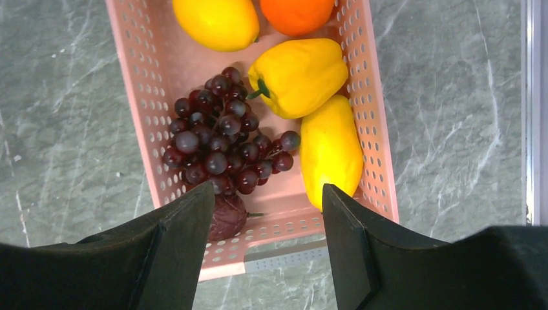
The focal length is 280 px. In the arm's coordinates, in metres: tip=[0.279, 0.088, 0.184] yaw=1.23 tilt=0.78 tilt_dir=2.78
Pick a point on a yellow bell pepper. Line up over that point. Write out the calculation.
Yellow bell pepper: pixel (297, 73)
Going straight down, the gripper lands at: (271, 158)
Error right in the image ≈ 0.023 m
Error up in the image ≈ 0.080 m
Image right, in the arm's axes = (cos(yaw), sin(yaw)) = (cos(1.23), sin(1.23)) = (0.334, 0.942)
Image up, in the arm's axes = (-sin(yaw), cos(yaw)) = (-0.942, 0.334)
Move = error right × image right + error up × image up = 0.023 × (0.334, 0.942) + 0.080 × (-0.942, 0.334) = (-0.068, 0.048) m
New position = tip + move = (0.279, 0.088) + (-0.068, 0.048) = (0.211, 0.136) m
Length of the move = √((-0.068)² + 0.048²) = 0.083 m
Lined up before the move (within 0.02 m)? 0.083 ≥ 0.02, so no
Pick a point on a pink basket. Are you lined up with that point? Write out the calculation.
Pink basket: pixel (168, 64)
Going straight down, the gripper lands at: (271, 158)
Error right in the image ≈ -0.113 m
Error up in the image ≈ 0.101 m
Image right, in the arm's axes = (cos(yaw), sin(yaw)) = (cos(1.23), sin(1.23)) = (0.334, 0.942)
Image up, in the arm's axes = (-sin(yaw), cos(yaw)) = (-0.942, 0.334)
Move = error right × image right + error up × image up = -0.113 × (0.334, 0.942) + 0.101 × (-0.942, 0.334) = (-0.133, -0.073) m
New position = tip + move = (0.279, 0.088) + (-0.133, -0.073) = (0.146, 0.015) m
Length of the move = √((-0.133)² + (-0.073)²) = 0.152 m
Lined up (within 0.02 m)? 0.152 ≥ 0.02, so no
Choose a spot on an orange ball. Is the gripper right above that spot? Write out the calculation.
Orange ball: pixel (295, 16)
Going straight down, the gripper lands at: (271, 158)
Error right in the image ≈ 0.021 m
Error up in the image ≈ 0.132 m
Image right, in the arm's axes = (cos(yaw), sin(yaw)) = (cos(1.23), sin(1.23)) = (0.334, 0.942)
Image up, in the arm's axes = (-sin(yaw), cos(yaw)) = (-0.942, 0.334)
Move = error right × image right + error up × image up = 0.021 × (0.334, 0.942) + 0.132 × (-0.942, 0.334) = (-0.117, 0.064) m
New position = tip + move = (0.279, 0.088) + (-0.117, 0.064) = (0.162, 0.152) m
Length of the move = √((-0.117)² + 0.064²) = 0.133 m
Lined up (within 0.02 m)? 0.133 ≥ 0.02, so no
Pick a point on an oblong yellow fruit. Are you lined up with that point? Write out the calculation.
Oblong yellow fruit: pixel (331, 161)
Going straight down, the gripper lands at: (271, 158)
Error right in the image ≈ 0.057 m
Error up in the image ≈ 0.000 m
Image right, in the arm's axes = (cos(yaw), sin(yaw)) = (cos(1.23), sin(1.23)) = (0.334, 0.942)
Image up, in the arm's axes = (-sin(yaw), cos(yaw)) = (-0.942, 0.334)
Move = error right × image right + error up × image up = 0.057 × (0.334, 0.942) + 0.000 × (-0.942, 0.334) = (0.019, 0.054) m
New position = tip + move = (0.279, 0.088) + (0.019, 0.054) = (0.298, 0.142) m
Length of the move = √(0.019² + 0.054²) = 0.057 m
Lined up (within 0.02 m)? 0.057 ≥ 0.02, so no
